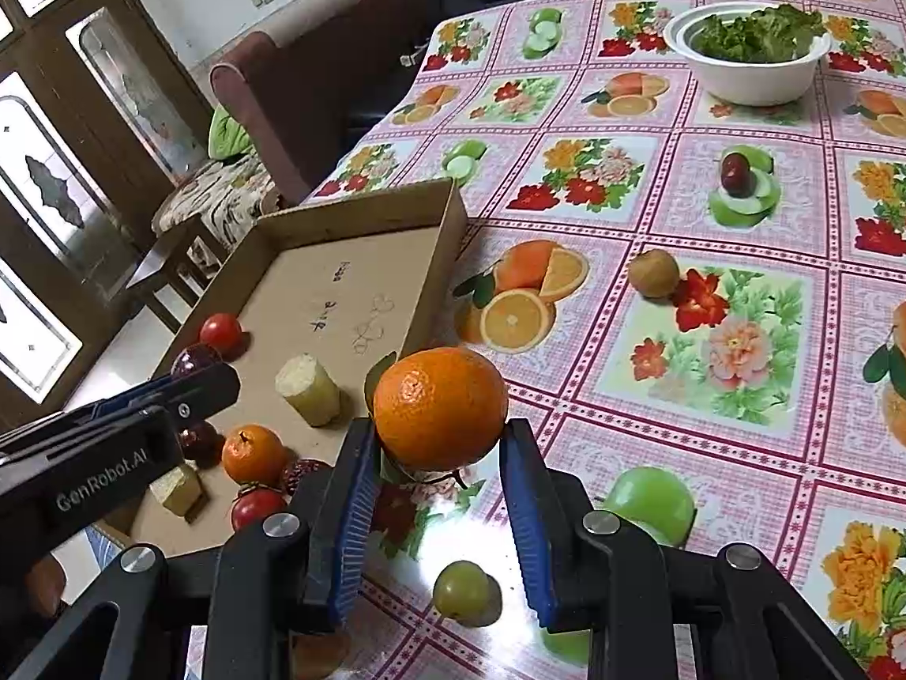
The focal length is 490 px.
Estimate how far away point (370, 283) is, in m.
0.35
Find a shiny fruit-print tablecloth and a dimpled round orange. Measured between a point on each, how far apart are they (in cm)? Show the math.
Shiny fruit-print tablecloth: at (779, 253), depth ~ 22.3 cm
Dimpled round orange: at (439, 407), depth ~ 11.1 cm
Offset across the image ~ 19.9 cm
Depth offset = 22.3 - 11.1 = 11.2 cm
Total distance = sqrt(offset across the image**2 + depth offset**2) = sqrt(19.9**2 + 11.2**2) = 22.8 cm
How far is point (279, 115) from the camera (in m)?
1.34
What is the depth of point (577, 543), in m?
0.08
